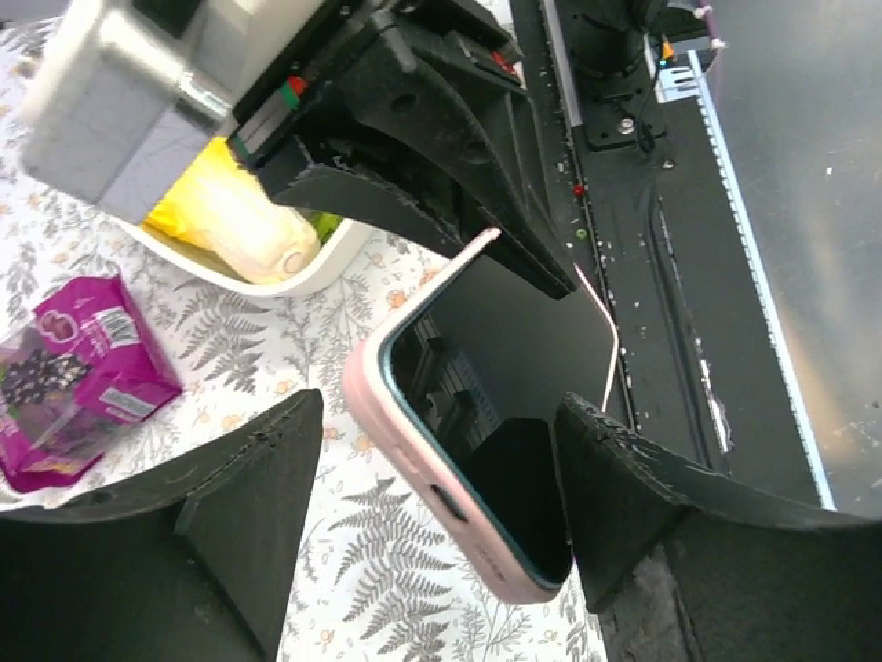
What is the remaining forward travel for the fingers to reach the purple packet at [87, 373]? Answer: around 18.8 centimeters
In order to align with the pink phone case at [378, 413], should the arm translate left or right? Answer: left
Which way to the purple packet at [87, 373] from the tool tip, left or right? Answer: left
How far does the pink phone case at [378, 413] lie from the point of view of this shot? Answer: around 11.2 centimeters
